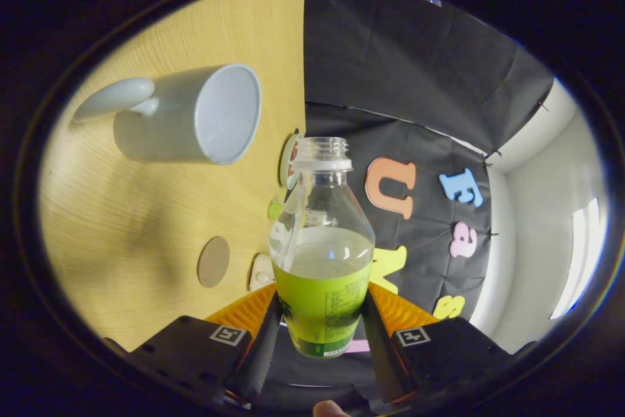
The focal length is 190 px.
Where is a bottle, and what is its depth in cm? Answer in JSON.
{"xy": [322, 234], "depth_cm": 9.2}
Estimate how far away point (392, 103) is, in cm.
82.0
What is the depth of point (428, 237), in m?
0.82
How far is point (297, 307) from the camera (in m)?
0.10
